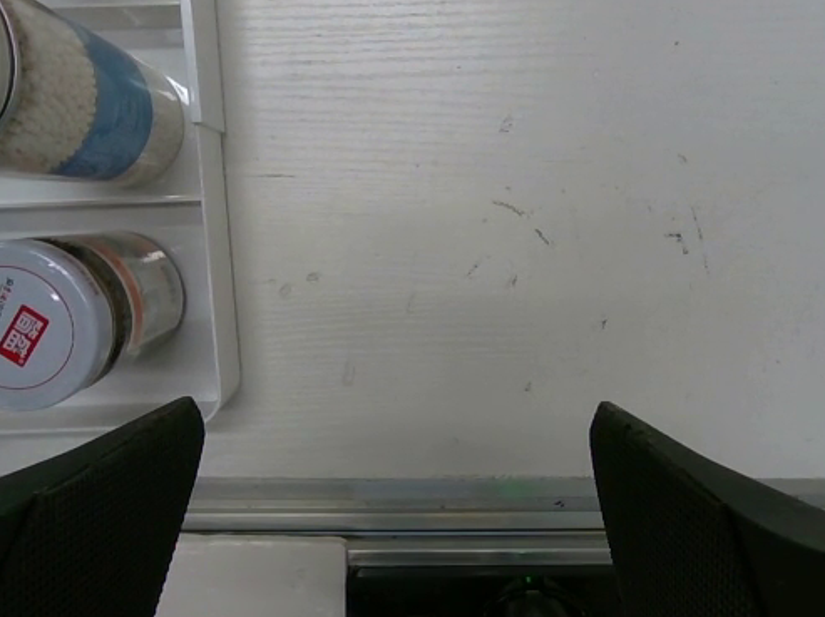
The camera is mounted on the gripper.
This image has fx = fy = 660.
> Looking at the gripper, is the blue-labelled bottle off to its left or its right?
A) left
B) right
A) left
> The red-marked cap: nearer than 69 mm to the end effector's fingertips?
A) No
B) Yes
A) No
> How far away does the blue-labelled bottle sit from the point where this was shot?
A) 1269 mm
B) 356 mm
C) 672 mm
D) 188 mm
D) 188 mm
